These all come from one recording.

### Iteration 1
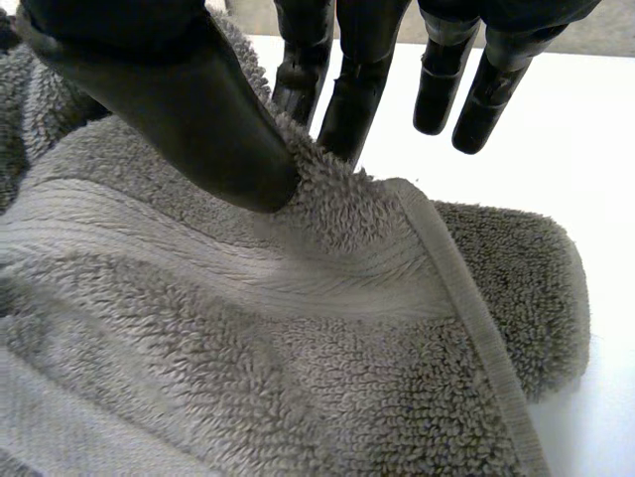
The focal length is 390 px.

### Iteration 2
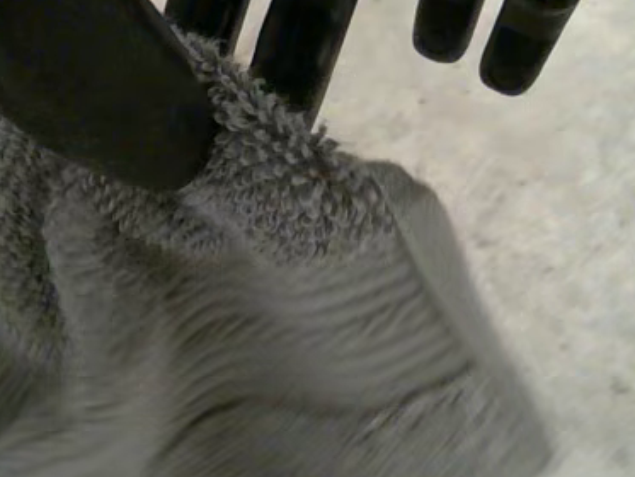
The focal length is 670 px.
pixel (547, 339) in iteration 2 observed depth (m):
0.599
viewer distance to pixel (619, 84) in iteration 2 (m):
0.674
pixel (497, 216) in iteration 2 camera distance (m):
0.635
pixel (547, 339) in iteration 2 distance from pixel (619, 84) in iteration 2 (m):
0.263
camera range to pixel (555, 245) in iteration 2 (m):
0.625
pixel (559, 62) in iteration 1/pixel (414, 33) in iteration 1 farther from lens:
pixel (414, 33) in iteration 1
